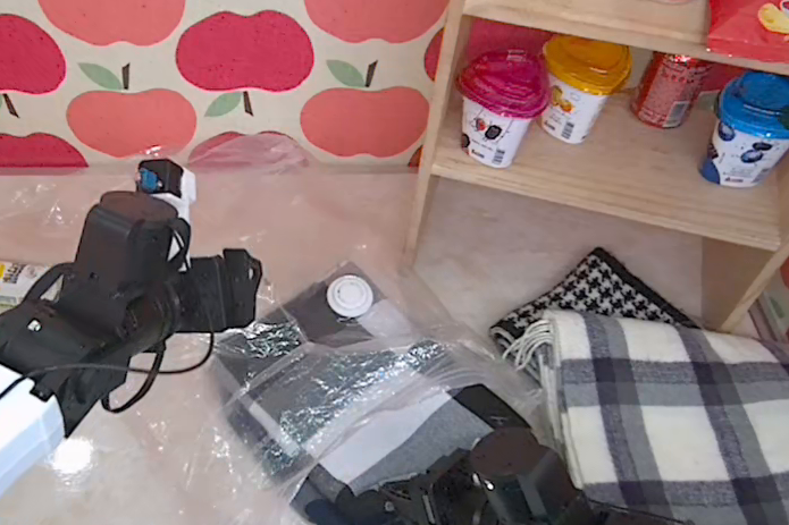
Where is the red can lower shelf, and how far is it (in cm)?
(665, 90), 93.0 cm
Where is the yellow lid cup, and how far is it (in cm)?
(581, 73), 89.5 cm
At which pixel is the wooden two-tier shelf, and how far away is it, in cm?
(715, 115), 86.1 cm
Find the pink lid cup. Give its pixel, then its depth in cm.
(500, 90), 86.8 cm
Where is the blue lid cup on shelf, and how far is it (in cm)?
(760, 113), 83.8 cm
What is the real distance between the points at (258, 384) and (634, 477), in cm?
39.1
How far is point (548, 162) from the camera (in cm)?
95.5
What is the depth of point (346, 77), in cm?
115.7
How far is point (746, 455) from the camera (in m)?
0.853
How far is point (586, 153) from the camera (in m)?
0.960
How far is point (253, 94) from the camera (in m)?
1.178
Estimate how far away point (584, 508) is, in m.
0.673
